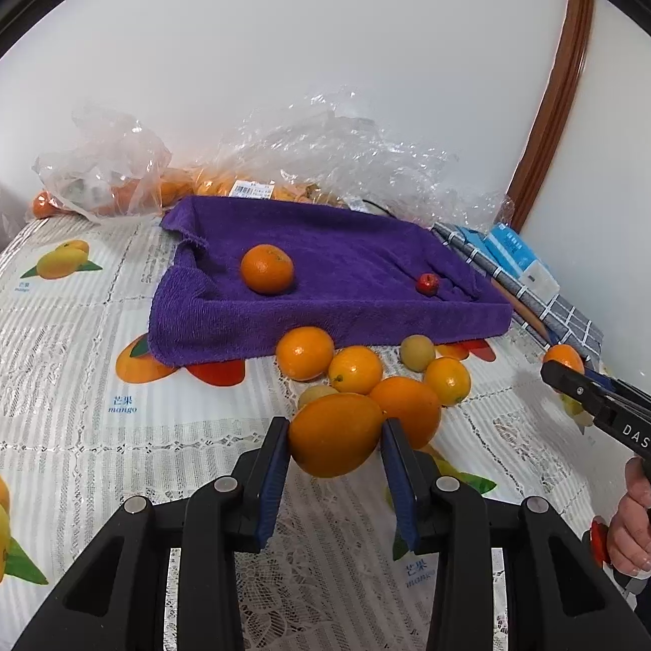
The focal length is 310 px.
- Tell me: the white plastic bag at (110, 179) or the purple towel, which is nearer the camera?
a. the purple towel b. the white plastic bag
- b
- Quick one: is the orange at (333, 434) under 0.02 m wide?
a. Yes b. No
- b
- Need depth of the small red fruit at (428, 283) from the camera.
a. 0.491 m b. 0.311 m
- b
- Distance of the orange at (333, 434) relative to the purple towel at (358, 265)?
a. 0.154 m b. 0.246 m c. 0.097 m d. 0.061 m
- b
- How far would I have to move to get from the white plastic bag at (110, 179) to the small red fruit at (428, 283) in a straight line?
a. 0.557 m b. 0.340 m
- b
